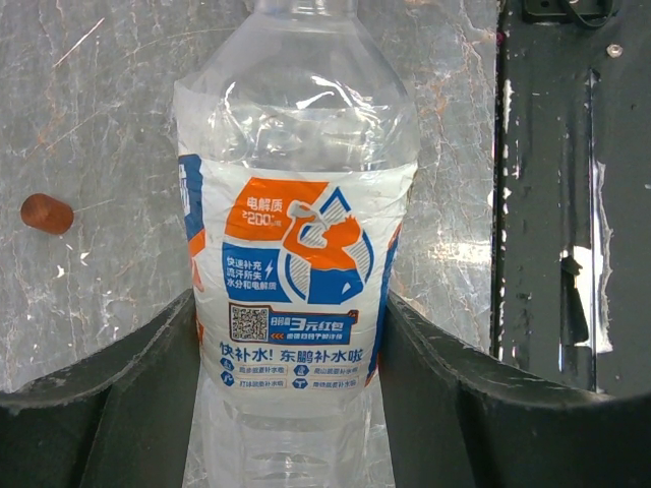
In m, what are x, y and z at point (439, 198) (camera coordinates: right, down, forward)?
(0.086, -0.034, 0.341)

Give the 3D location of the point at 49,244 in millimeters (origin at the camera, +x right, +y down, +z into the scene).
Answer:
(-244, 0, 370)

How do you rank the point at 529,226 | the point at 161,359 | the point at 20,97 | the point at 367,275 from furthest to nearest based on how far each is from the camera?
the point at 20,97 > the point at 529,226 > the point at 367,275 > the point at 161,359

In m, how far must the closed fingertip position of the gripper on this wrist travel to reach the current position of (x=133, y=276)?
0.253

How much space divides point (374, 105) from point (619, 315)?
0.947 ft

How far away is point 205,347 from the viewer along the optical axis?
0.093 m

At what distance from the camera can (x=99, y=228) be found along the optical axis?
367 mm

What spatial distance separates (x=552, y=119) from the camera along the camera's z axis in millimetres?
345

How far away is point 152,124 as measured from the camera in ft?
1.262

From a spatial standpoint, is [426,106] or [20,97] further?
[20,97]

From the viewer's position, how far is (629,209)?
0.321 meters

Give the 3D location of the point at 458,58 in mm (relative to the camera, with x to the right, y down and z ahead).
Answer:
(108, -152, 366)

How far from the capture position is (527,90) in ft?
1.156

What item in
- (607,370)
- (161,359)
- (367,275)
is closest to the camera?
(161,359)

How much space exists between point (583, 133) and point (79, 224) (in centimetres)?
41.4

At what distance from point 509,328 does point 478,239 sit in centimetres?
6.7

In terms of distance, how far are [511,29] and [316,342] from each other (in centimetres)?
35.4

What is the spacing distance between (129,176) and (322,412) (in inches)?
12.58

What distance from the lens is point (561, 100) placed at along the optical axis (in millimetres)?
347

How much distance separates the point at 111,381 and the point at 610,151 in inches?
14.53

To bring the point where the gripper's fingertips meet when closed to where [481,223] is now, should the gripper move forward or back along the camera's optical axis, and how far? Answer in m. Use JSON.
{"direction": "forward", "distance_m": 0.185}

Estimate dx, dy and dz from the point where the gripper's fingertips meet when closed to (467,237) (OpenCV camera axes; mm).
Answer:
(116, -24, 183)

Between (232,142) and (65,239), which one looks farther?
(65,239)

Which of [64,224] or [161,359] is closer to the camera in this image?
[161,359]

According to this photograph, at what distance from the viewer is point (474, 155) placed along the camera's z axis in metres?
0.346

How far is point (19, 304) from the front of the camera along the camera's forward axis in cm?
36.0

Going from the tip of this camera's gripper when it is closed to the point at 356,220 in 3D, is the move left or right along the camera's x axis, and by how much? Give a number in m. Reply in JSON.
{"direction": "right", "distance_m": 0.019}
